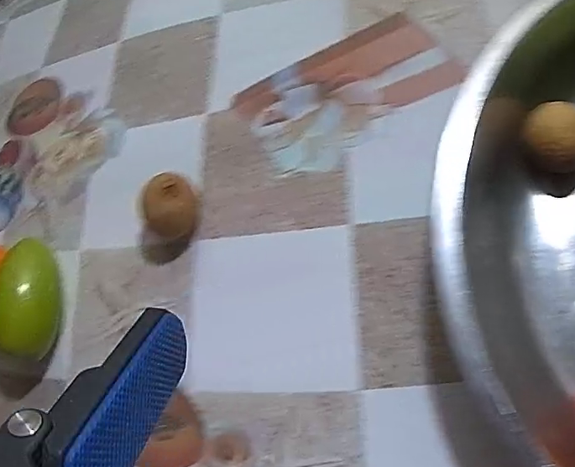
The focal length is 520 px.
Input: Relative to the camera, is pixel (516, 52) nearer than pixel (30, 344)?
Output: yes
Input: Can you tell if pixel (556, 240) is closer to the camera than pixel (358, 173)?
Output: yes
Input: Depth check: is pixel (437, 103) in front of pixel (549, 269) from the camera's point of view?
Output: no
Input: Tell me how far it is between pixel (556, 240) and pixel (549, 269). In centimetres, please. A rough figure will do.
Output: I get 1 cm.
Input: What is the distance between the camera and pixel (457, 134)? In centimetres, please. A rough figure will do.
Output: 15 cm from the camera.
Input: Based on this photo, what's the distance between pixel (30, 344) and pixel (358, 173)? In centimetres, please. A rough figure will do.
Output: That's roughly 16 cm.
